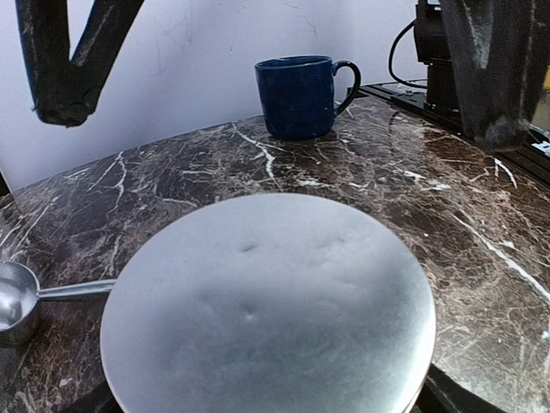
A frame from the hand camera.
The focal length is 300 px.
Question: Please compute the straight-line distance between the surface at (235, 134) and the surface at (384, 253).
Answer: ~326 millimeters.

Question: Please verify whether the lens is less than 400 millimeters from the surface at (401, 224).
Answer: Yep.

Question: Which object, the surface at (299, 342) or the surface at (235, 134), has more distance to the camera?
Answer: The surface at (235, 134).

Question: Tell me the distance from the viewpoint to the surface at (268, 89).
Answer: ~302 millimeters.

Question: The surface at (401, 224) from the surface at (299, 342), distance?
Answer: ~152 millimeters.

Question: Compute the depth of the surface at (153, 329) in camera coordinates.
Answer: ~63 millimeters.

